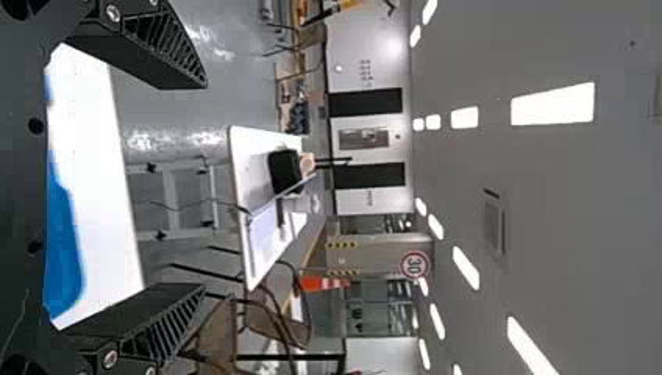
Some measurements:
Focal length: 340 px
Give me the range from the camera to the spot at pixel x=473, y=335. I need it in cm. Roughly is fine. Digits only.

533

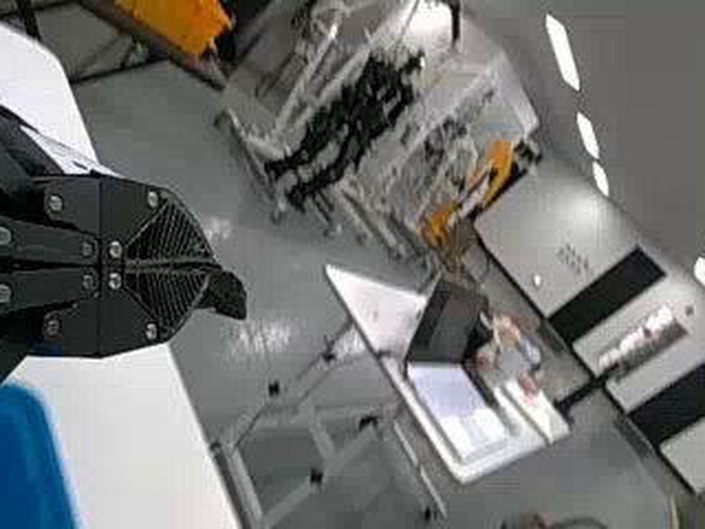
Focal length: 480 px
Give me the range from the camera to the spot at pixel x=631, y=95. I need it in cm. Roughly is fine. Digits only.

472

